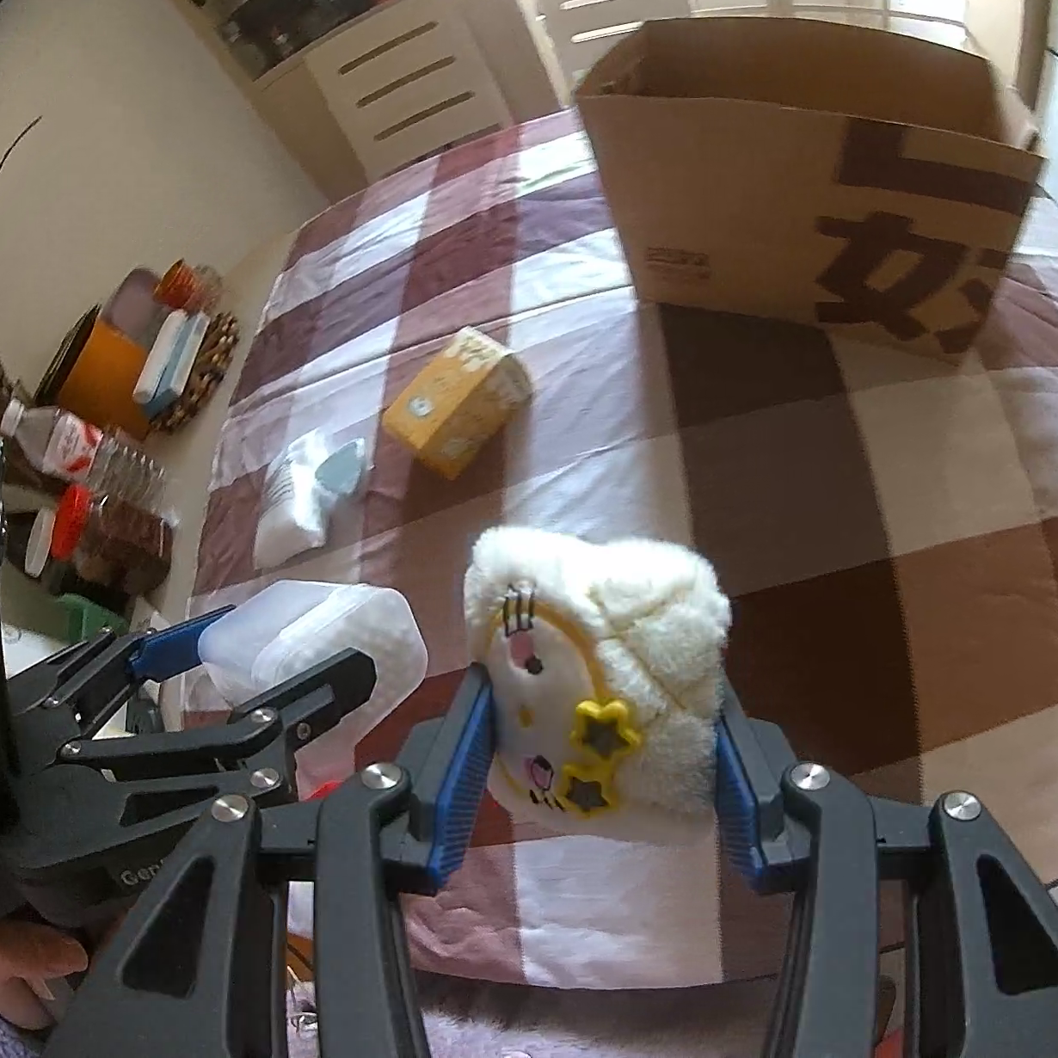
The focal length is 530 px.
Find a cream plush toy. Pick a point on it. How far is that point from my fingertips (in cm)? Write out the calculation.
Where the fingertips would meet: pixel (604, 679), depth ≈ 12.9 cm
Cream plush toy: pixel (604, 670), depth ≈ 8.9 cm
Ahead = object depth − fingertip depth = 8.9 − 12.9 = -4.0 cm
Right of the fingertips ≈ 0.0 cm
Down from the fingertips ≈ -1.3 cm
Total distance = √(ahead² + right² + down²) = √((-4.0)² + 0.0² + (-1.3)²) = 4.2 cm
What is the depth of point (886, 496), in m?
0.26
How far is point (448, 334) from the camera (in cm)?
36.7
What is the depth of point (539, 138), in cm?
45.5
